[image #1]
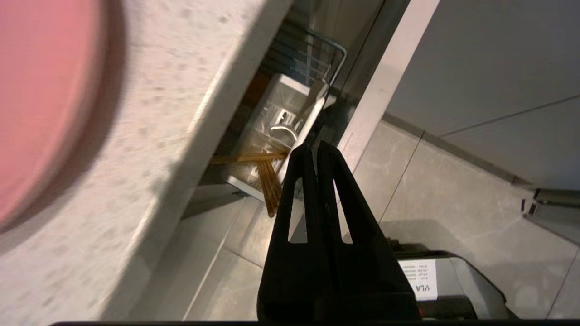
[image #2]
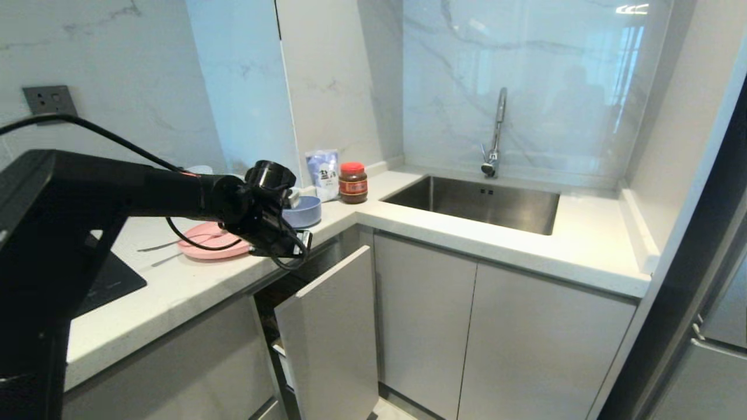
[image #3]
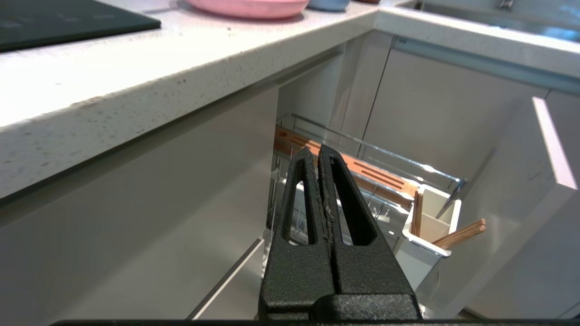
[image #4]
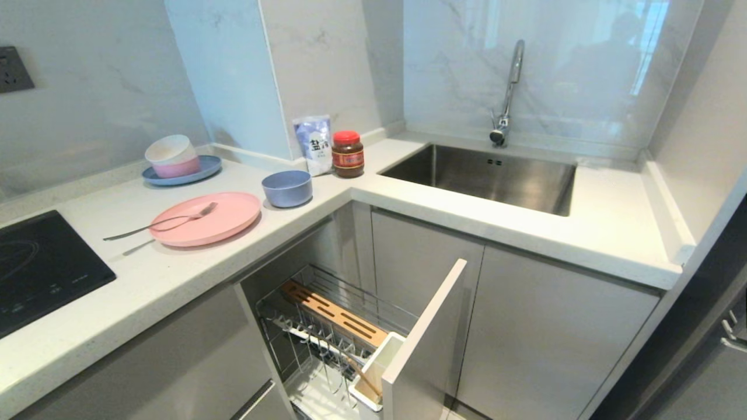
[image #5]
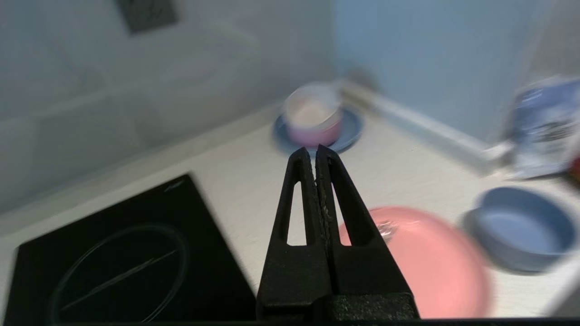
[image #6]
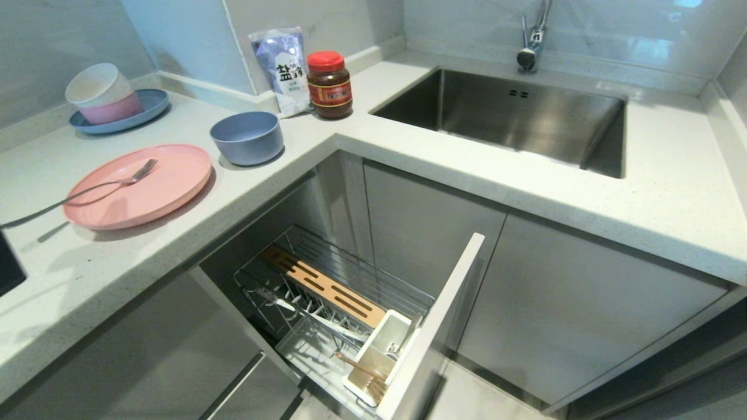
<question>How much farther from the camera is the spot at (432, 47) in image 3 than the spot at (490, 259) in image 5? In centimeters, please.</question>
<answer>22.1</answer>
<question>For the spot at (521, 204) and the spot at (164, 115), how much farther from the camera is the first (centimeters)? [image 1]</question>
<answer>79.9</answer>
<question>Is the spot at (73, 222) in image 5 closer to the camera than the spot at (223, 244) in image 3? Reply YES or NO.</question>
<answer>NO</answer>
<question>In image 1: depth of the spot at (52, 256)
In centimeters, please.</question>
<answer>14.7</answer>
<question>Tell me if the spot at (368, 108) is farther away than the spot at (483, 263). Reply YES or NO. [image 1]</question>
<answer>NO</answer>
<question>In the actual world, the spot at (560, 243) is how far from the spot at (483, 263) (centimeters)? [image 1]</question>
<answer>25.2</answer>
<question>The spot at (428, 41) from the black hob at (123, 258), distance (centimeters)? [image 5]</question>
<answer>62.3</answer>
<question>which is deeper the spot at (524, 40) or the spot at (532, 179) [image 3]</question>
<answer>spot at (524, 40)</answer>
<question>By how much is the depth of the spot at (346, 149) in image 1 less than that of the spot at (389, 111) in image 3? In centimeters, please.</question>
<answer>54.8</answer>
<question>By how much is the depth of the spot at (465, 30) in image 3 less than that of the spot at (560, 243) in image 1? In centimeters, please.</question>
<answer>39.4</answer>
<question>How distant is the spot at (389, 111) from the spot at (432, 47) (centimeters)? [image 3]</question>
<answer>17.1</answer>
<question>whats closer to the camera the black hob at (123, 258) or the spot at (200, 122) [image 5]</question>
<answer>black hob at (123, 258)</answer>
